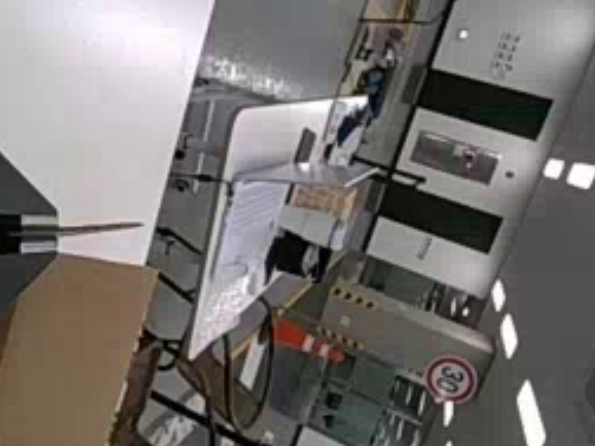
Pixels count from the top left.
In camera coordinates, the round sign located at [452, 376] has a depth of 463.8 centimetres.
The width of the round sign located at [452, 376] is 41.9 centimetres.
